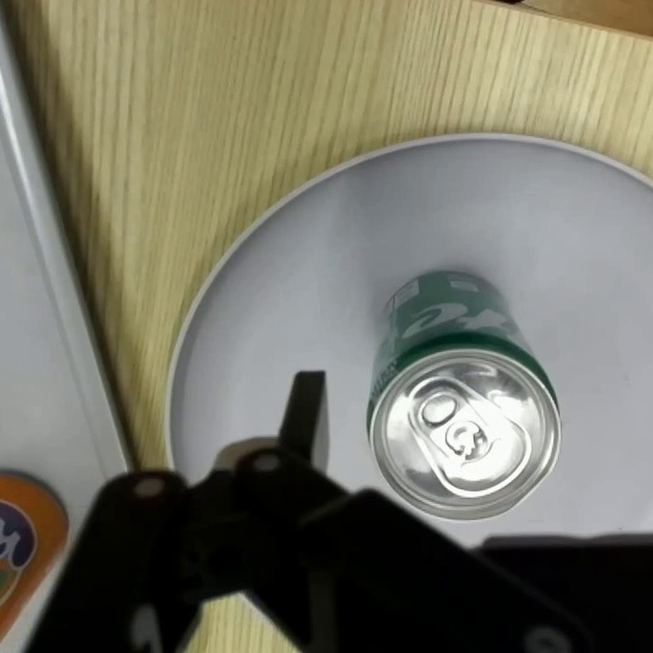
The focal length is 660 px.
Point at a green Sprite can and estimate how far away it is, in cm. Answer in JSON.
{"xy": [462, 402], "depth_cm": 18.6}
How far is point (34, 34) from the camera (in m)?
0.253
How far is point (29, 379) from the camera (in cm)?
29.4
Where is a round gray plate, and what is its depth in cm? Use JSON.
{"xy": [518, 209], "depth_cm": 27.2}
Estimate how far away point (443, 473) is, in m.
0.193
